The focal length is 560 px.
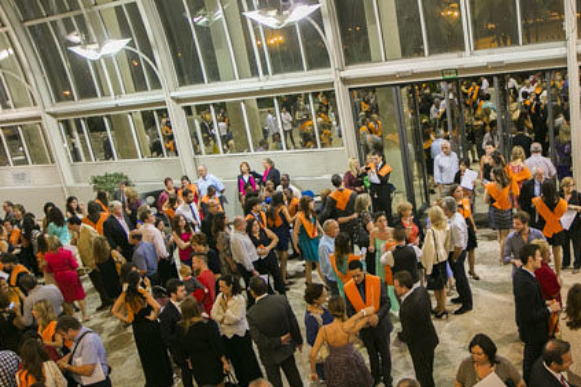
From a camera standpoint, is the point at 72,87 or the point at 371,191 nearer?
the point at 371,191

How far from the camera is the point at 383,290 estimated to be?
6271mm

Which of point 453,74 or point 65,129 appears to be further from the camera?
point 65,129

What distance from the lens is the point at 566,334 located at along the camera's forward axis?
15.3 ft

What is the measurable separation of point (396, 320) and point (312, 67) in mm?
7647

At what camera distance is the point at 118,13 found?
16786 mm

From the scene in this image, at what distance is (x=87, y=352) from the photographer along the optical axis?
6007 millimetres

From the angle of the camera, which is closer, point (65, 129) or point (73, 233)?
point (73, 233)

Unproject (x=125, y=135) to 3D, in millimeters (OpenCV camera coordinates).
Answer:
(-4918, -1783, 18124)

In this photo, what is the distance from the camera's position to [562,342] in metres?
3.91

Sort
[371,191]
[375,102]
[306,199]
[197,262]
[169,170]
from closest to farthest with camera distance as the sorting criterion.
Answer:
[197,262] < [306,199] < [371,191] < [375,102] < [169,170]

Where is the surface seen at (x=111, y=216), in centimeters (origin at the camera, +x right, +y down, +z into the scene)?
(-311, 42, 1055)

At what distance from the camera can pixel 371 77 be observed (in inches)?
499

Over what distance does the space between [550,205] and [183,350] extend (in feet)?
18.3

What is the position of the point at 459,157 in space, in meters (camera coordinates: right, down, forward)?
(3.79, -0.81, 11.95)

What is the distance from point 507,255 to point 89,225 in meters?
7.31

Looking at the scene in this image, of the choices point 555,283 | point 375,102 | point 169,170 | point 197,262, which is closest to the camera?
point 555,283

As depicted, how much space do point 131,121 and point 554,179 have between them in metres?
13.1

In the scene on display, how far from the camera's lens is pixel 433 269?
759 centimetres

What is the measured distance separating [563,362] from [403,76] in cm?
921

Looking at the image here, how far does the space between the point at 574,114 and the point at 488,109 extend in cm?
413

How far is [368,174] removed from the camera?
11.0 metres

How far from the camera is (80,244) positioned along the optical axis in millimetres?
10193
